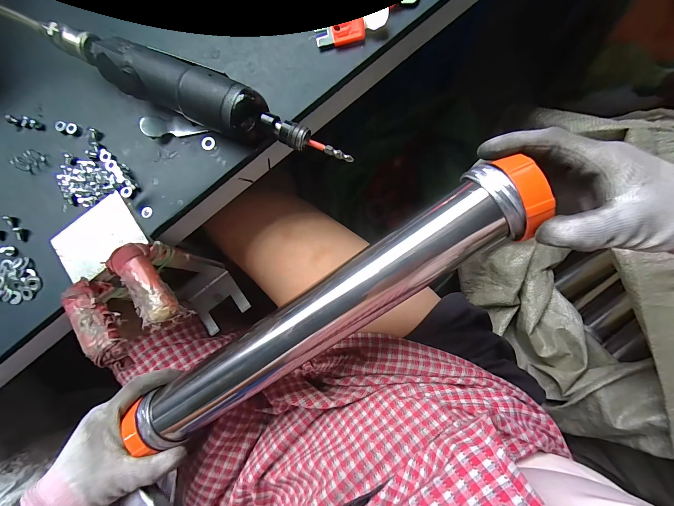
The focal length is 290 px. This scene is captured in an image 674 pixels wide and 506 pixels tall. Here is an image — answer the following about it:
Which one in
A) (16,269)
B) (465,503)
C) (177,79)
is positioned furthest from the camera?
(16,269)

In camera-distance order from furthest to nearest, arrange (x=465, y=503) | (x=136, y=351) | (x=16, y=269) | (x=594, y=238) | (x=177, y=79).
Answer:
(x=136, y=351) → (x=16, y=269) → (x=177, y=79) → (x=594, y=238) → (x=465, y=503)

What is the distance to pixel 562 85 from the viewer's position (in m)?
0.733

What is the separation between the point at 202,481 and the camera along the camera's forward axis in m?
0.289

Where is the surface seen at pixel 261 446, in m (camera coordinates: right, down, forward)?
(-0.078, 0.199, 0.295)

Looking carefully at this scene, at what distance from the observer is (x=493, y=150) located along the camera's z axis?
20.0cm

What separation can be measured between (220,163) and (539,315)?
52.9 cm

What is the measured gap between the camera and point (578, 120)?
15.44 inches

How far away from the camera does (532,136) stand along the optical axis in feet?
0.625

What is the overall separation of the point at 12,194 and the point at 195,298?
0.191 meters

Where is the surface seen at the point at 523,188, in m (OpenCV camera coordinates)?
(0.120, -0.041, 0.183)

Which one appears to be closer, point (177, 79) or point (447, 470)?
point (447, 470)

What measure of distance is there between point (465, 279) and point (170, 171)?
50.6cm

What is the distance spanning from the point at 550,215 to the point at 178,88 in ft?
0.911

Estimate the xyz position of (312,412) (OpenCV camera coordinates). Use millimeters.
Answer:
(-25, 166, 296)

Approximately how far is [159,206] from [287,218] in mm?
123

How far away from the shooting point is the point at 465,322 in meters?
0.341

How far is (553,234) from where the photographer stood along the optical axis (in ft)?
0.612

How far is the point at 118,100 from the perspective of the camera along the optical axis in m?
0.257

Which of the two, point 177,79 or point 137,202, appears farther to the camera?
point 137,202

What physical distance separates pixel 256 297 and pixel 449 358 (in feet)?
0.770

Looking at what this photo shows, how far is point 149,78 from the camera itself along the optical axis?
8.45 inches

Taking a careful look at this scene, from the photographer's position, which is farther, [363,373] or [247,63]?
[363,373]
